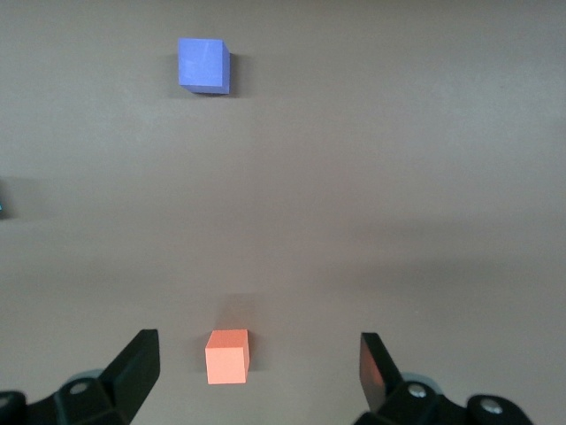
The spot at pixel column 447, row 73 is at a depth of 51.6 centimeters.
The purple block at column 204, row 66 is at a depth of 45.9 centimeters.
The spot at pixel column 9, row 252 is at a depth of 56.3 centimeters.
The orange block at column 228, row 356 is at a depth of 53.8 centimeters.
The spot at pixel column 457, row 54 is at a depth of 51.1 centimeters.
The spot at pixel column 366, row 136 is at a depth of 53.2 centimeters.
